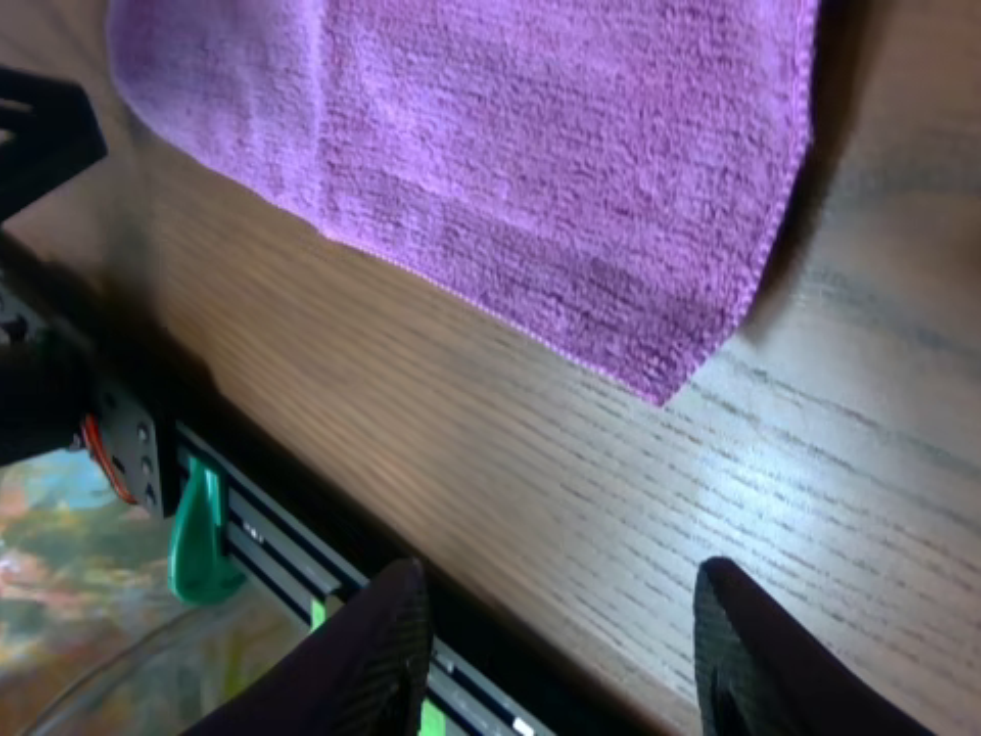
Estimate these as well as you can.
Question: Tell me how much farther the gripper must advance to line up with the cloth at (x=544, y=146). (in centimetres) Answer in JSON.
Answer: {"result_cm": 10.3}

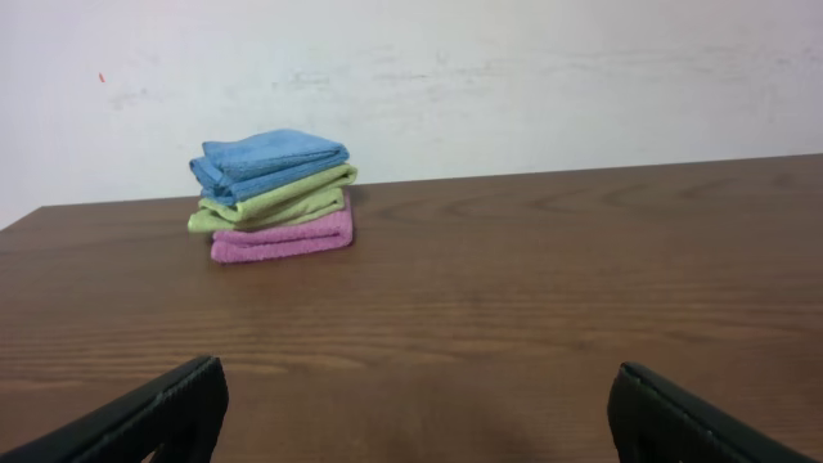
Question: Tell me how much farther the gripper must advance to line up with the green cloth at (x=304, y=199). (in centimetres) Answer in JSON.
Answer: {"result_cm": 37.7}

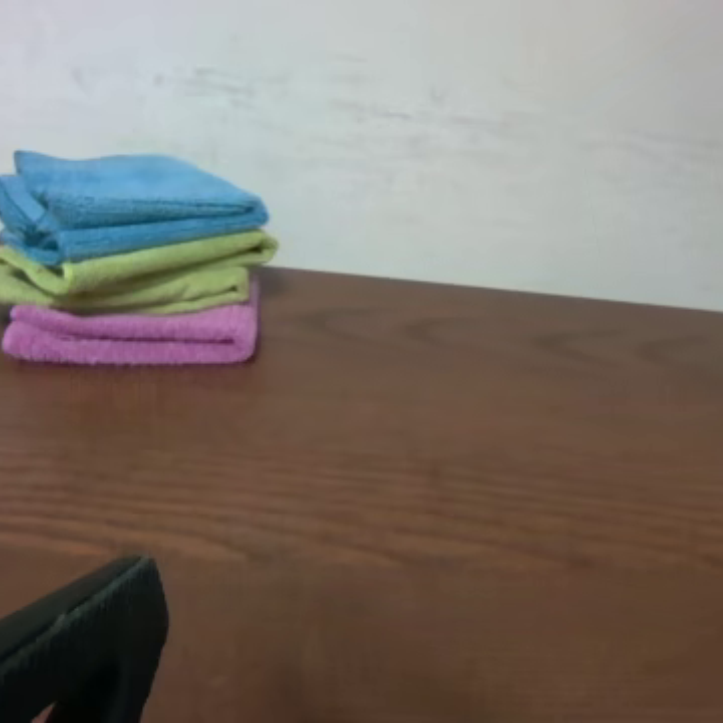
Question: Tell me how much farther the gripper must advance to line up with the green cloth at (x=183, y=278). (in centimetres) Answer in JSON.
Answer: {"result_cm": 36.4}

